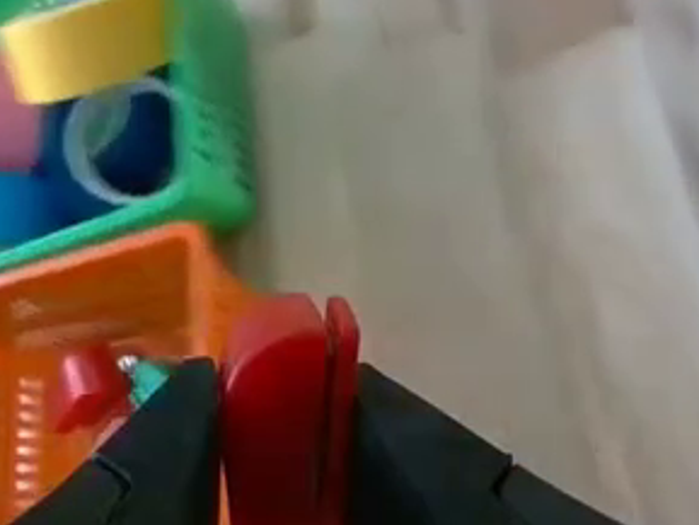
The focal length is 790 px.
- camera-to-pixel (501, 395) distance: 22 cm
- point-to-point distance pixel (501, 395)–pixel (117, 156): 15 cm
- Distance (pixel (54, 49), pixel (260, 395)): 17 cm
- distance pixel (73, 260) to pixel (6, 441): 11 cm
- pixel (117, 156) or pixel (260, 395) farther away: pixel (117, 156)
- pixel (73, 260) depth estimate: 23 cm
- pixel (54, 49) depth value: 22 cm
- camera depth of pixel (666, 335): 21 cm
